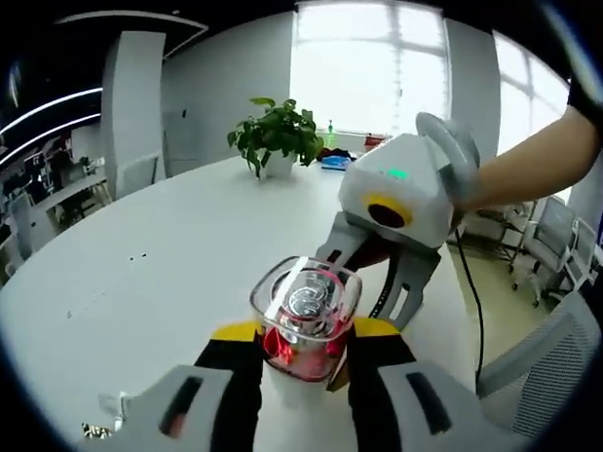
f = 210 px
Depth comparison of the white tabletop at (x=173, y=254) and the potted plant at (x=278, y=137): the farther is the potted plant.
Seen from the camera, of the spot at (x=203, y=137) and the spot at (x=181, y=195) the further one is the spot at (x=203, y=137).
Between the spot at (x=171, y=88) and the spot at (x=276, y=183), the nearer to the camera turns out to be the spot at (x=276, y=183).
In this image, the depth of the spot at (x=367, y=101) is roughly 179.5 centimetres.
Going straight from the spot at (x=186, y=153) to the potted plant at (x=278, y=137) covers 291.2 centimetres.
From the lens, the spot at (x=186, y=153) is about 281.3 centimetres away.
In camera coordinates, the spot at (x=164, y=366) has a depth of 15.8 centimetres.
